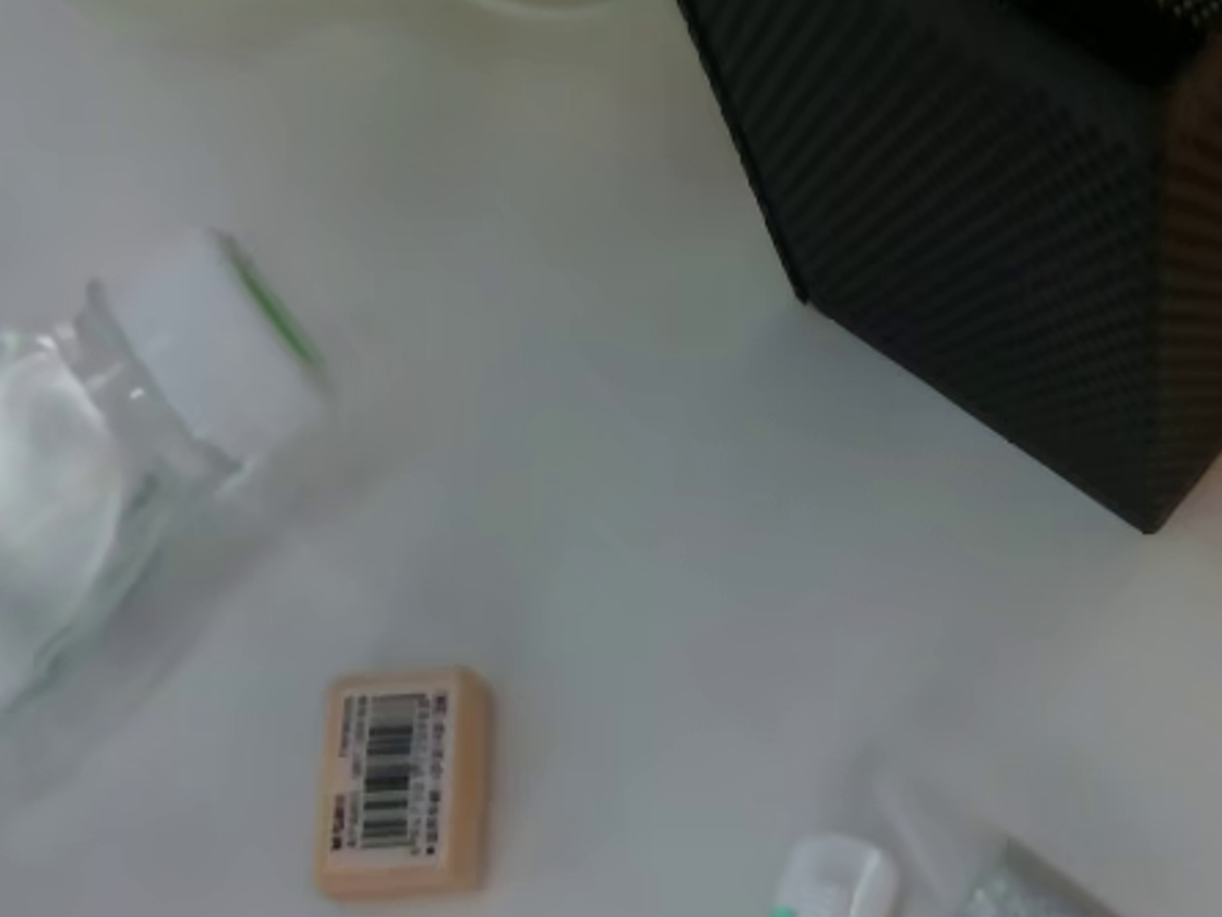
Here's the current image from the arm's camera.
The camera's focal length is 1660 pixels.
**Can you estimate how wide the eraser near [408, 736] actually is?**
Approximately 2.3 cm

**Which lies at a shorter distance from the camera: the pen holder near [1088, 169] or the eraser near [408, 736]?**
The pen holder

